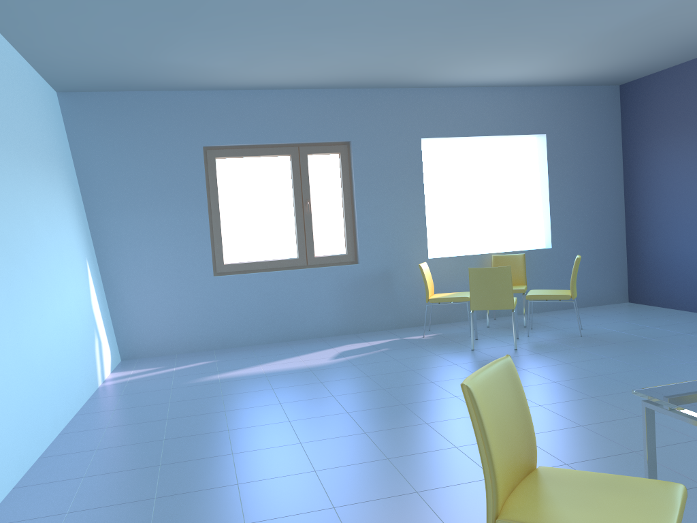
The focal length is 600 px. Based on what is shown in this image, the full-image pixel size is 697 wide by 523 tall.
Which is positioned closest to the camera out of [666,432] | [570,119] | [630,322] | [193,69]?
[666,432]

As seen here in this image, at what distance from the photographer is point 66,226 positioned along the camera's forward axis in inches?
180

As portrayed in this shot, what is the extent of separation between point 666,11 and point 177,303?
4730 millimetres

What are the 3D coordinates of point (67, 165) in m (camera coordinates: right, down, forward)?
(-2.42, -0.83, 5.20)

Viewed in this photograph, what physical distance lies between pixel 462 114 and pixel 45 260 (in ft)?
14.4

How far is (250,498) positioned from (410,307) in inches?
158

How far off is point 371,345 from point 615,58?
11.5 ft

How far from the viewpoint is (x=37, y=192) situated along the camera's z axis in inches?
154

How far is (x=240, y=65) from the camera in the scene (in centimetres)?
500

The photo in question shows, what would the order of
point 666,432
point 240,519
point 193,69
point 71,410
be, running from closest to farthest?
point 240,519 < point 666,432 < point 71,410 < point 193,69

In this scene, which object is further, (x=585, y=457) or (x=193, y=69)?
(x=193, y=69)

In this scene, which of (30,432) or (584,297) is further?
(584,297)

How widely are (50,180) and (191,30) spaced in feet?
4.92

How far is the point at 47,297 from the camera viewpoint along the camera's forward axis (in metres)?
3.59

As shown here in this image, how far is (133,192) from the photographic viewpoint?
565 cm

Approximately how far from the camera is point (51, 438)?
3453 millimetres

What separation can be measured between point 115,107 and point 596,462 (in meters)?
4.94

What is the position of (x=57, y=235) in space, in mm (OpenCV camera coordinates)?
(-2029, -183, 4209)

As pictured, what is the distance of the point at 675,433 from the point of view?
9.64 ft

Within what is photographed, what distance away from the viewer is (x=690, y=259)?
6.11 m

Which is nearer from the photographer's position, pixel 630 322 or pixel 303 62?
pixel 303 62

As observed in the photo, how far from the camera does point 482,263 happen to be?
21.5 ft

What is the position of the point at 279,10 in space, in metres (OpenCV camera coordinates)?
(-0.44, -1.58, 3.81)
